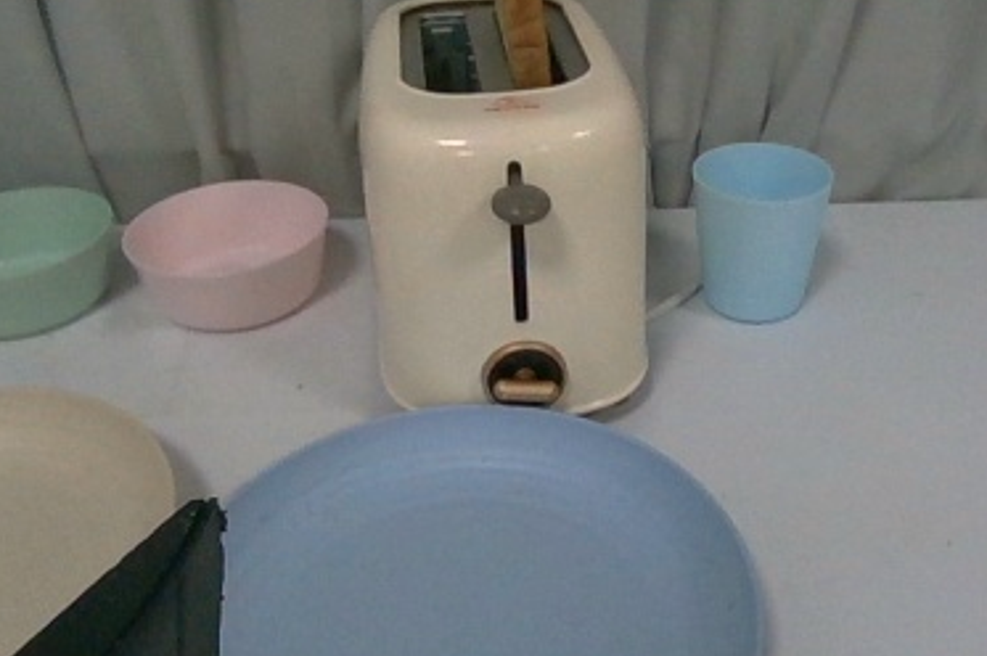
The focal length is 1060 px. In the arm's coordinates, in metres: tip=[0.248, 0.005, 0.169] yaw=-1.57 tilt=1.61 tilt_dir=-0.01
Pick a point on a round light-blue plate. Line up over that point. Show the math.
Round light-blue plate: at (472, 641)
Spot straight below the gripper: below the image
Error right in the image ≈ -0.036 m
Error up in the image ≈ 0.215 m
Image right, in the arm's axes = (cos(yaw), sin(yaw)) = (cos(-1.57), sin(-1.57)) = (0.001, -1.000)
Image up, in the arm's axes = (-sin(yaw), cos(yaw)) = (1.000, 0.001)
Move = error right × image right + error up × image up = -0.036 × (0.001, -1.000) + 0.215 × (1.000, 0.001) = (0.215, 0.036) m
New position = tip + move = (0.248, 0.005) + (0.215, 0.036) = (0.463, 0.041) m
Distance to move = √(0.215² + 0.036²) = 0.218 m
Lined up already (within 0.02 m)? 0.218 ≥ 0.02, so no
